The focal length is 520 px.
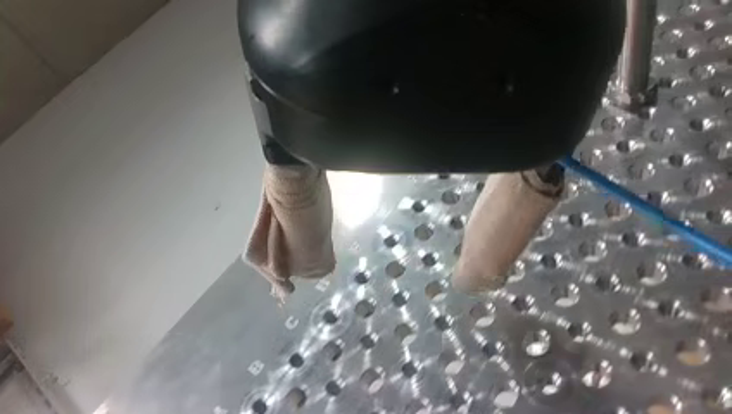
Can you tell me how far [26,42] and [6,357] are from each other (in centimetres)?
122.5

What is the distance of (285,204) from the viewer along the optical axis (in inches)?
4.80

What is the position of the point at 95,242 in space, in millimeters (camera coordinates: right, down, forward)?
(-716, 50, 1366)

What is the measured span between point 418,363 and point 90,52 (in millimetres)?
2288

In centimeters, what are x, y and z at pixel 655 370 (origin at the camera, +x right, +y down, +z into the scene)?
(8.4, 4.4, 15.7)

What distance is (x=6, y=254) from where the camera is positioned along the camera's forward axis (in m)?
1.446

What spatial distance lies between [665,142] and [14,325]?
146.3cm

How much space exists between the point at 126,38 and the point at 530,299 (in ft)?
7.608

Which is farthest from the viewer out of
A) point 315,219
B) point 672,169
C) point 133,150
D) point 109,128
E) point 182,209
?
point 109,128

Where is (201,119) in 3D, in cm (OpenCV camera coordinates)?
(-51.2, -31.0, 157.5)

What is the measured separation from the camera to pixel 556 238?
19.4 centimetres

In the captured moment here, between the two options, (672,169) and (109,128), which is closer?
(672,169)

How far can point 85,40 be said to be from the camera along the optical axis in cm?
202.2

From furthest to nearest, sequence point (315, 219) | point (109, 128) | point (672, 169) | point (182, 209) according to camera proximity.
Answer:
point (109, 128), point (182, 209), point (672, 169), point (315, 219)

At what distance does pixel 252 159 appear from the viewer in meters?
1.376

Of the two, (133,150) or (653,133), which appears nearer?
(653,133)

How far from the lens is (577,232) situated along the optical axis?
19.3cm

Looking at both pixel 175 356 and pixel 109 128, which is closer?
pixel 175 356

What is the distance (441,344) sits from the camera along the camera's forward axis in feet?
0.599

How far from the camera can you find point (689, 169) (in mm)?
195

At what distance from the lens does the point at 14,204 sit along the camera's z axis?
1599 mm

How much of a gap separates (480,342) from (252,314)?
0.093 metres

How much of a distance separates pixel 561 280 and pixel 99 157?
67.39 inches
